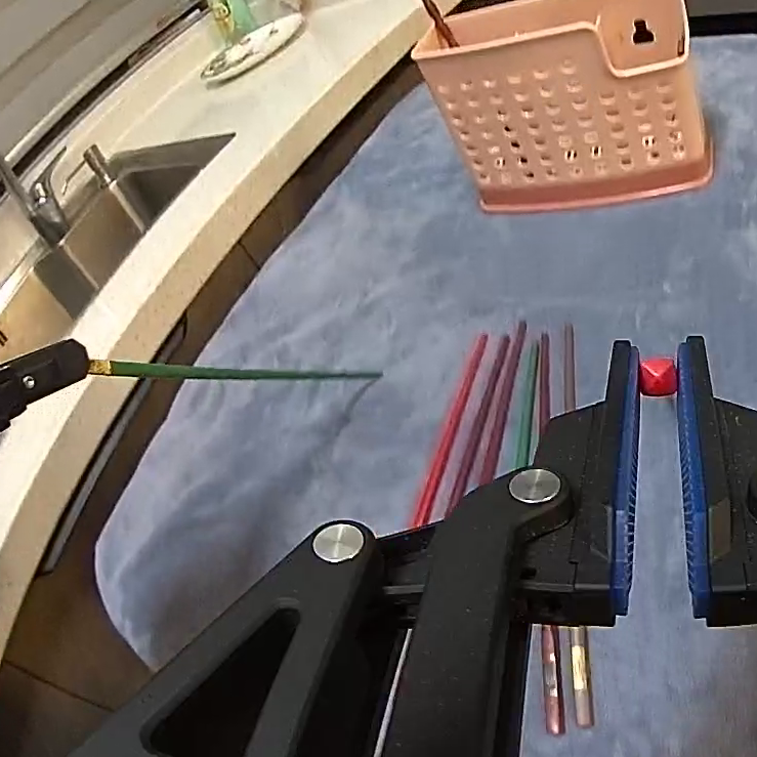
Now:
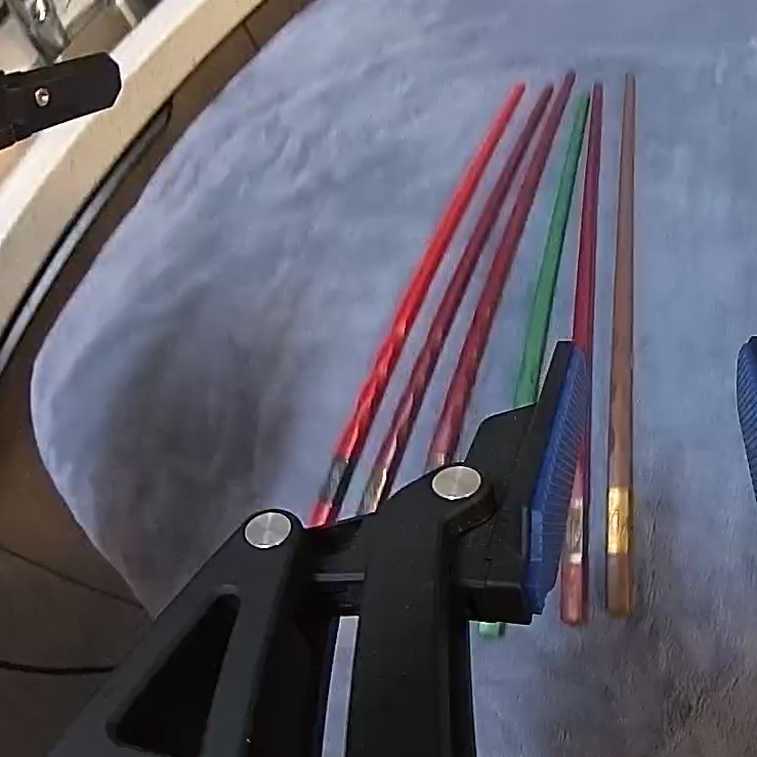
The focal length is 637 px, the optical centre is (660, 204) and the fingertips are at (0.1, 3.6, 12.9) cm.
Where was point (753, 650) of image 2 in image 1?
[676, 748]
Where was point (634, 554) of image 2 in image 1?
[592, 689]
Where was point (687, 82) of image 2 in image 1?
[613, 328]
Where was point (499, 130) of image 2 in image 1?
[471, 376]
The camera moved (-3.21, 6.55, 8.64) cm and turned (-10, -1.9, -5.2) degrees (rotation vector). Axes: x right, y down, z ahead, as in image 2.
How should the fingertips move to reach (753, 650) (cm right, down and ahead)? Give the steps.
Same point in image 1: (676, 748)
Lens distortion: too large to triangulate
Depth ≈ 14.8 cm
Right of the camera ≈ 2.6 cm
Down from the camera ≈ 12.8 cm
From the fingertips = (right, down, depth) − fingertips = (2.6, 12.8, 14.8) − (0.1, 3.6, 12.9) = (2.5, 9.2, 1.9) cm
Between the fingers? no
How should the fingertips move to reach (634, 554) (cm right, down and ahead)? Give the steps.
Same point in image 1: (592, 689)
Lens distortion: too large to triangulate
Depth ≈ 17.2 cm
Right of the camera ≈ -0.8 cm
Down from the camera ≈ 10.6 cm
From the fingertips = (right, down, depth) − fingertips = (-0.8, 10.6, 17.2) − (0.1, 3.6, 12.9) = (-0.9, 7.0, 4.3) cm
Between the fingers? no
